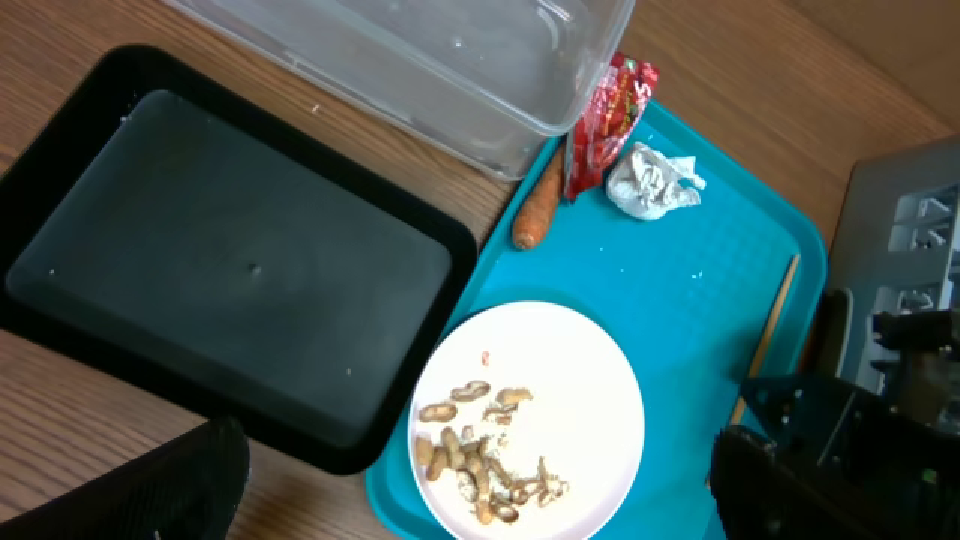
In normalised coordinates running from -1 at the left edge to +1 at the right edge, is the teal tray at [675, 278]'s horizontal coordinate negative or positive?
Positive.
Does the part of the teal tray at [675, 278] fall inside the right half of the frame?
Yes.
